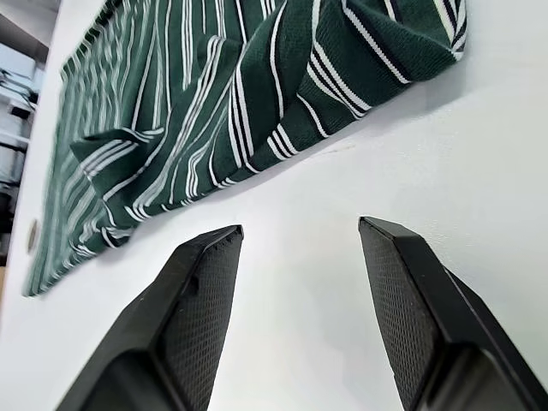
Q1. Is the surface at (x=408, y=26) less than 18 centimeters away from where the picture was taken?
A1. yes

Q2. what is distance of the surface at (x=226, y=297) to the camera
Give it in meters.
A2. 0.085 meters

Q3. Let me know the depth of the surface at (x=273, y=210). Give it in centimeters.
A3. 15.9 centimeters

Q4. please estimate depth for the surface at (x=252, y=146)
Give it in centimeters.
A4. 15.6 centimeters

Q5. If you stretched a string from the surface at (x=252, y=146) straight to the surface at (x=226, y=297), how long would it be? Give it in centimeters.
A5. 9.9 centimeters

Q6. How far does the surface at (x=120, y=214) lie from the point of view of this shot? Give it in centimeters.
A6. 23.7 centimeters

